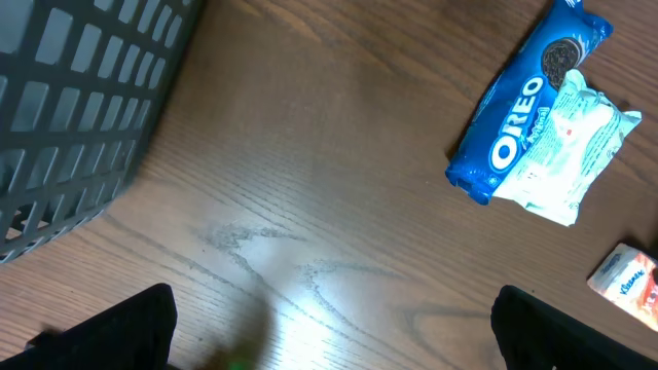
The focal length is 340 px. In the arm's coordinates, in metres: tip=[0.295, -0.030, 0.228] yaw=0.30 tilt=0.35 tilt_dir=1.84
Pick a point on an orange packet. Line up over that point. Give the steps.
Orange packet: pixel (622, 281)
Where the gripper would land: (326, 194)
Offset right in the picture: about 0.289 m
Offset up in the picture: about -0.079 m
Picture right, in the arm's axes = (cos(yaw), sin(yaw)) = (cos(0.30), sin(0.30)) = (0.955, 0.296)
Picture up, in the arm's axes = (-sin(yaw), cos(yaw)) = (-0.296, 0.955)
Move = offset right * picture right + offset up * picture up = 0.289 * (0.955, 0.296) + (-0.079) * (-0.296, 0.955) = (0.299, 0.010) m
New position = tip + move = (0.295, -0.030) + (0.299, 0.010) = (0.594, -0.020) m
Distance to move = sqrt(0.299^2 + 0.010^2) = 0.299 m
Already lined up (within 0.02 m)? 0.299 >= 0.02, so no
